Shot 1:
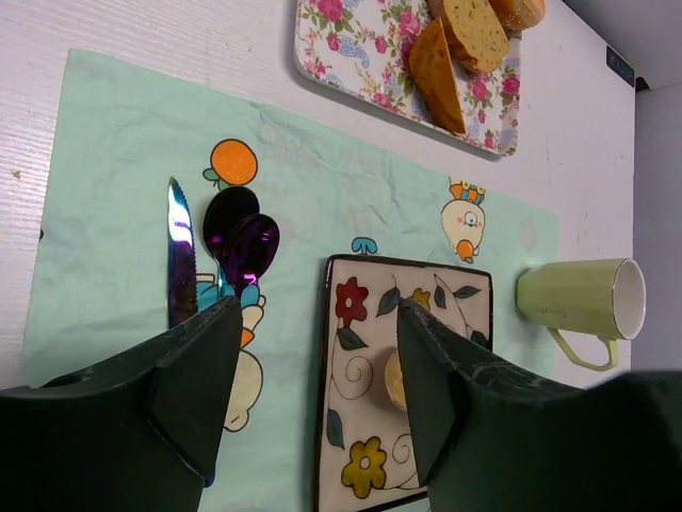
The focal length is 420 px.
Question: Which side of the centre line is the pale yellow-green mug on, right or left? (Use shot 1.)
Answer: right

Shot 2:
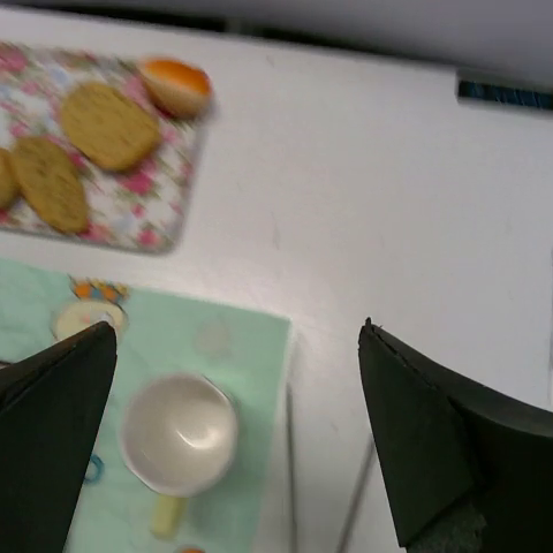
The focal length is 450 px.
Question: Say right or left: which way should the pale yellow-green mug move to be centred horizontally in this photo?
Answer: right

